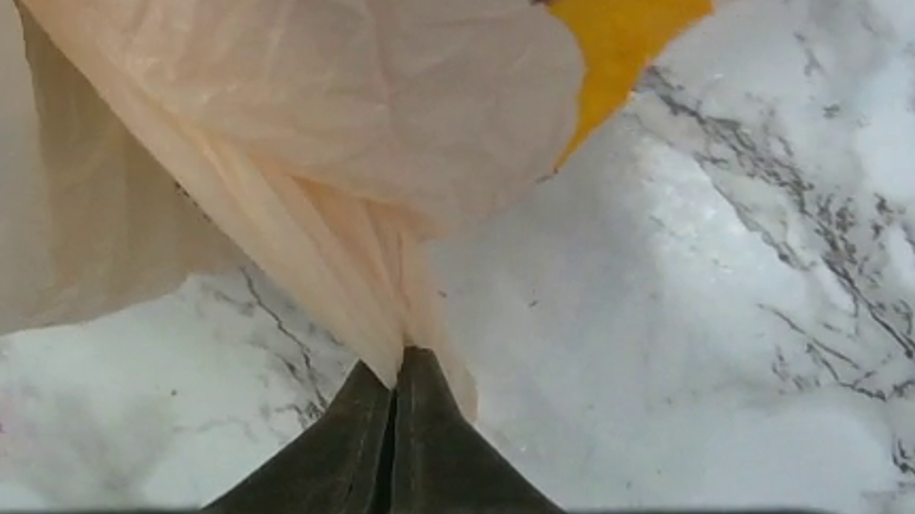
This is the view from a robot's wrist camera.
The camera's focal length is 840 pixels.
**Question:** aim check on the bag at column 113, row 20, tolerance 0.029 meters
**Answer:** no

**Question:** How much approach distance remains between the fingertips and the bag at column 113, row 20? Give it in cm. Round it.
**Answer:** 2

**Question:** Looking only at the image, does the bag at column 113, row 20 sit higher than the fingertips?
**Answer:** yes

